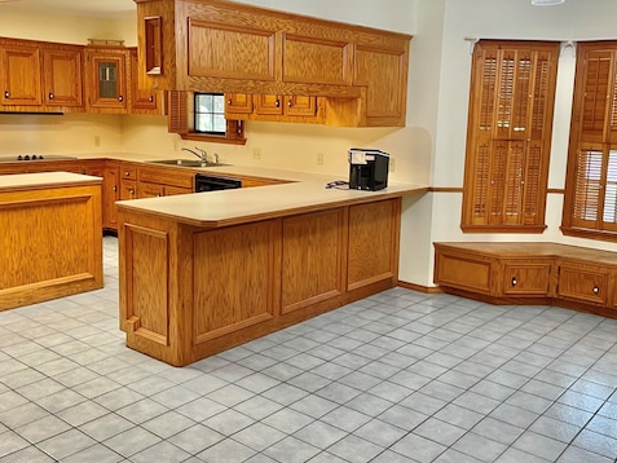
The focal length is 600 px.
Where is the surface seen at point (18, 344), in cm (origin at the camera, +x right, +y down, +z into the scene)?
(-189, 74, 401)

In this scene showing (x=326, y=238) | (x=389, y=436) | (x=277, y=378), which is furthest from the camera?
(x=326, y=238)

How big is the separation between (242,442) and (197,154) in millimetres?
4614

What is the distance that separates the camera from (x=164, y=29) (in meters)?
3.48

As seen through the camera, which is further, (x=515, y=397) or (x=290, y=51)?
(x=290, y=51)

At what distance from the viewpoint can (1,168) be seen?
6.14 metres

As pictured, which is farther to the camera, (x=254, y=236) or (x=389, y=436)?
(x=254, y=236)

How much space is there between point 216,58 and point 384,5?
1758 mm

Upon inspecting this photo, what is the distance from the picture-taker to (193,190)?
6278 mm

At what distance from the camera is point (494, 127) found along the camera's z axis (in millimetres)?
5115

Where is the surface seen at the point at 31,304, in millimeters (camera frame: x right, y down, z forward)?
(-2170, 570, 4792)

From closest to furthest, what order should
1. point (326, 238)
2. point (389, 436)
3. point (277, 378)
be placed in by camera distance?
point (389, 436) < point (277, 378) < point (326, 238)

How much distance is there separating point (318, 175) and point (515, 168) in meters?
1.80

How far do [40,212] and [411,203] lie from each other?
3073 millimetres

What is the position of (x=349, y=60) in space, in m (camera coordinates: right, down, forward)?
(0.32, -1.34, 4.67)

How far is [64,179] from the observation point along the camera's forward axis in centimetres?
492

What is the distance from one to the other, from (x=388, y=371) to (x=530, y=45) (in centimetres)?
306

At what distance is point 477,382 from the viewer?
11.7ft

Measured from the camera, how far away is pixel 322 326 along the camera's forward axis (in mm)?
4481

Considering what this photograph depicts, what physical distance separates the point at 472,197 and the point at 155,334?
2.93 metres

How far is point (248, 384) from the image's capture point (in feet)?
11.4

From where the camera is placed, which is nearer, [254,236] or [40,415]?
[40,415]

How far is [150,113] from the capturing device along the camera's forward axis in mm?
7045
